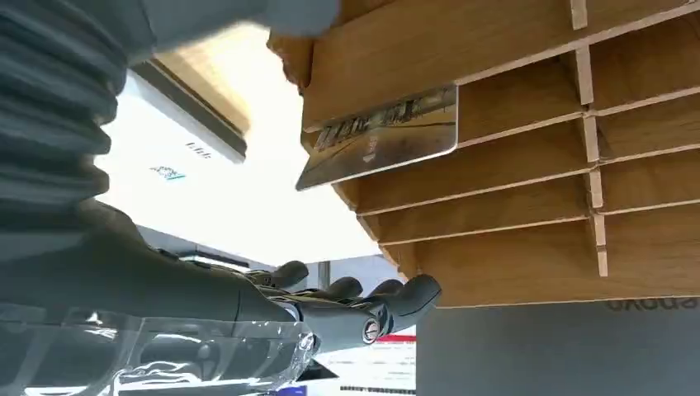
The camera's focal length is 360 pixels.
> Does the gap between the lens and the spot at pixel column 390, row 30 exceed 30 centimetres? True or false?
False.
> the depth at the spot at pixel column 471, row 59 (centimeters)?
12.2 centimetres.
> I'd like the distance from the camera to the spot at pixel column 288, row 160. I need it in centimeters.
34.3 centimetres.
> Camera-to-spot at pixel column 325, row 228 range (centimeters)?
53.3 centimetres.
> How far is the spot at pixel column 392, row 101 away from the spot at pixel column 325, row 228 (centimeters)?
41.1 centimetres.
